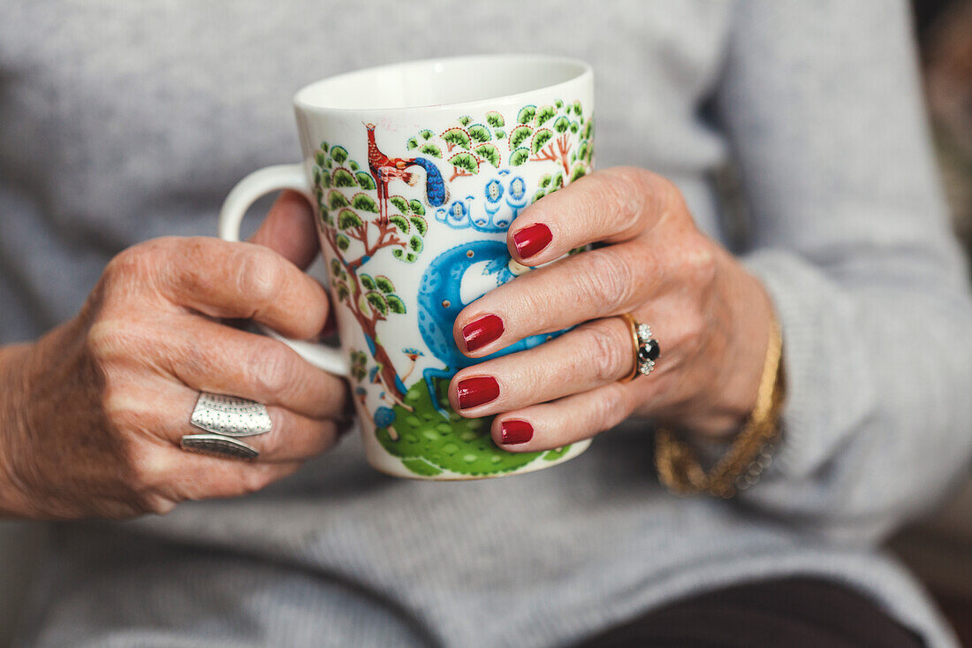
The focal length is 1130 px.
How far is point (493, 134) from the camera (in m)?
0.276
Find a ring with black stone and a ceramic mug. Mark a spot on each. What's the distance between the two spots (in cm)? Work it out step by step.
Ring with black stone: pixel (641, 348), depth: about 30.8 cm
Ceramic mug: pixel (427, 231), depth: about 28.4 cm
Difference across the image: about 6.5 cm
Depth difference = 30.8 - 28.4 = 2.4 cm
Straight-line distance = sqrt(difference across the image^2 + depth difference^2) = sqrt(6.5^2 + 2.4^2) = 6.9 cm
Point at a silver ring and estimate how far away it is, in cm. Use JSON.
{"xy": [225, 426], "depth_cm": 30.4}
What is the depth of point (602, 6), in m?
0.411
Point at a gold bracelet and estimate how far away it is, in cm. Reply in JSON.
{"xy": [740, 447], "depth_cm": 39.3}
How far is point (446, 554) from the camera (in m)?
0.395
